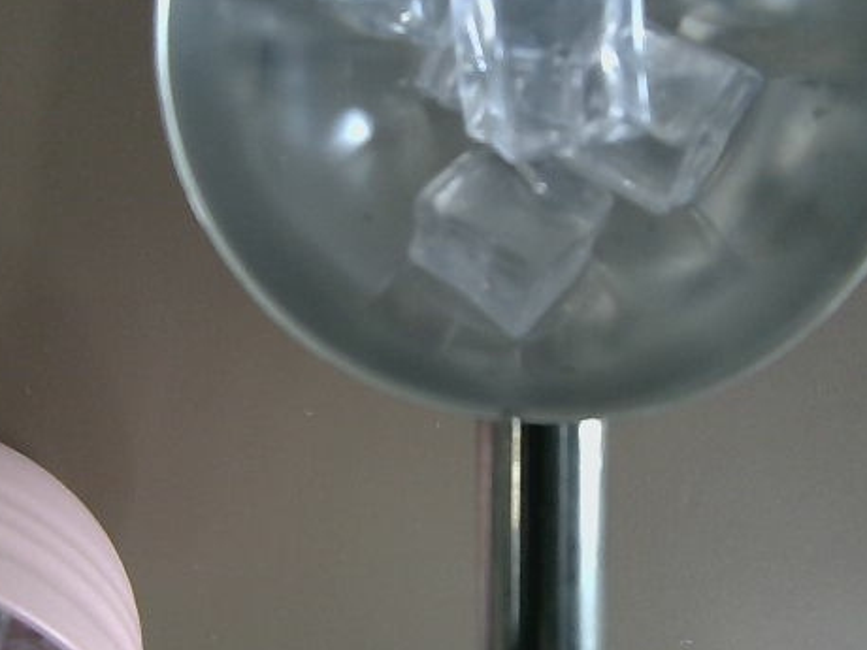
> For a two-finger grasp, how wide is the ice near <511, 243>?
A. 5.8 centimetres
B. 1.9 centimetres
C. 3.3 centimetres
B
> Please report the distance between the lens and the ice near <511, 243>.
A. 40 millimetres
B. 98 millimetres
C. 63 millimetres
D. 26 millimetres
B
